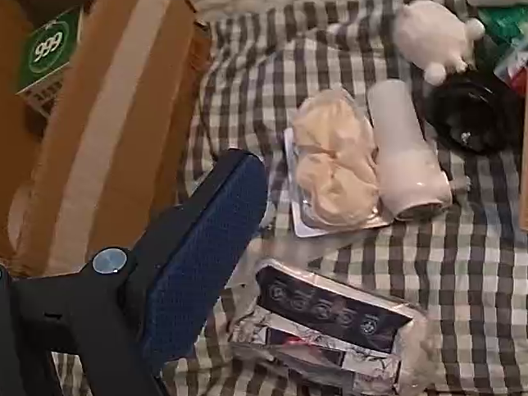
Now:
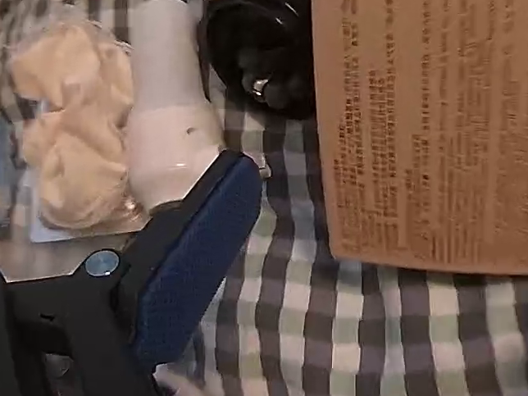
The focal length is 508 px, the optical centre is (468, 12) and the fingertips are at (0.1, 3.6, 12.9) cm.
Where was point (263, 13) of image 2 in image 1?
[468, 93]
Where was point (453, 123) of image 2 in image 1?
out of view
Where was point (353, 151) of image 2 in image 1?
out of view
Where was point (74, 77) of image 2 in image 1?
[345, 133]
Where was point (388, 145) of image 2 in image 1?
out of view
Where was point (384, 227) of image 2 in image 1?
out of view
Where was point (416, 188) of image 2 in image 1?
out of view
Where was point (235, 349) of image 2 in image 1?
[453, 288]
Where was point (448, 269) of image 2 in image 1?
out of view
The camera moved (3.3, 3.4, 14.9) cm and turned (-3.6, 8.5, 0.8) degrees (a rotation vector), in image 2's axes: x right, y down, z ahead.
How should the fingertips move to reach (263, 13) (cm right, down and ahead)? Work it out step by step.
In image 1: (468, 93)
Lens distortion: too large to triangulate
Depth by eye: about 17.7 cm
Right of the camera: about -7.6 cm
Down from the camera: about 0.0 cm
Offset = (right, down, depth) - fingertips = (-7.6, 0.0, 17.7) - (0.1, 3.6, 12.9) = (-7.7, -3.6, 4.8) cm
Would closing now pinch that exact spot? no
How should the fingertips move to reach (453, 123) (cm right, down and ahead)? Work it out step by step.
In image 1: out of view, so can't triangulate
Depth by eye: about 13.3 cm
Right of the camera = (x - centre x) * depth / focal length = (453 - 468) * 13.3 / 508 = -0.4 cm
Down from the camera = (y - centre y) * depth / focal length = (123 - 12) * 13.3 / 508 = 2.9 cm
Offset = (right, down, depth) - fingertips = (-0.4, 2.9, 13.3) - (0.1, 3.6, 12.9) = (-0.5, -0.7, 0.4) cm
Would closing now pinch that exact spot? maybe
